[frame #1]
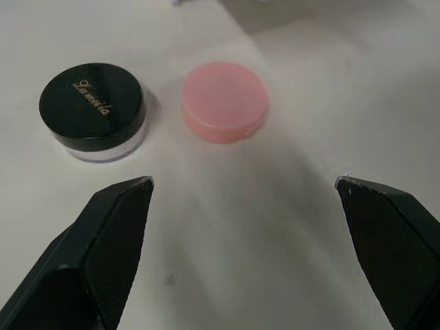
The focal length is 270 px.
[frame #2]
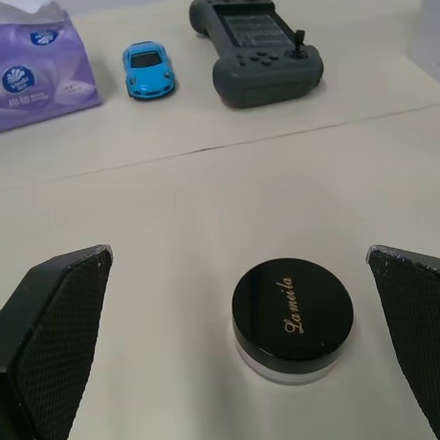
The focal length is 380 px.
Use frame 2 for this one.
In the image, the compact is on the right.
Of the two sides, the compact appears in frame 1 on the left.
